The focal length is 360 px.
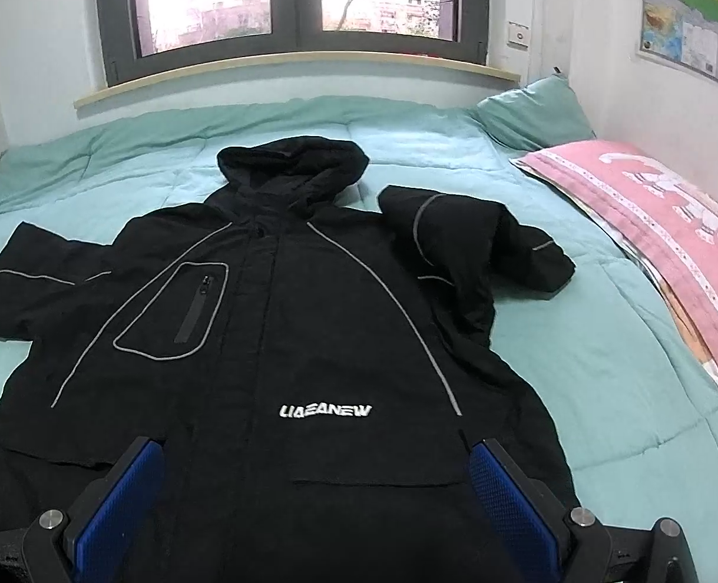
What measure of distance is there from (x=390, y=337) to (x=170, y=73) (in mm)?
936

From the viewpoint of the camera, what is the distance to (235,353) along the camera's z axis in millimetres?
317

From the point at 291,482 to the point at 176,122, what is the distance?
0.949m

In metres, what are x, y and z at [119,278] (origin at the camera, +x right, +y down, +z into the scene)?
(-0.299, -0.025, 0.385)

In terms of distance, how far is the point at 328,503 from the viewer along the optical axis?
209 mm

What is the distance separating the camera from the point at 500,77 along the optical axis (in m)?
0.919

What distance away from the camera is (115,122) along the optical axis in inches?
30.99

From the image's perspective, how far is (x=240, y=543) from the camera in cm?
18.1

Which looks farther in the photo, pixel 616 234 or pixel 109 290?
pixel 616 234

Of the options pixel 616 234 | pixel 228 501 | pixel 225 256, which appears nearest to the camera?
pixel 228 501

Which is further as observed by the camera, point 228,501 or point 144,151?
point 144,151

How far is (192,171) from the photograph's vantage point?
0.663 meters

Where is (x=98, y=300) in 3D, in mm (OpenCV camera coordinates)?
(-307, 1, 351)

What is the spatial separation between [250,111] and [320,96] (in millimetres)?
194

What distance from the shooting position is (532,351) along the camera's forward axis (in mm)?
350

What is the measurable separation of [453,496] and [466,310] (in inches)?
6.78

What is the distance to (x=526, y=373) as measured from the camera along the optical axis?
1.072ft

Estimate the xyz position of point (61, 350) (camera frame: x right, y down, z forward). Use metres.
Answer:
(-0.319, 0.054, 0.291)

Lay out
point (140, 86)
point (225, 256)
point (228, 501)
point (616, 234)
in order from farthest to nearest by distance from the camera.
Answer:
1. point (140, 86)
2. point (616, 234)
3. point (225, 256)
4. point (228, 501)

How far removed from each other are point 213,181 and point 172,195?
8.5cm

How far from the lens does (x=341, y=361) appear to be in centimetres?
31.8

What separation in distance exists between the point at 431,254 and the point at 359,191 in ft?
0.967

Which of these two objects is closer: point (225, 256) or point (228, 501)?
point (228, 501)
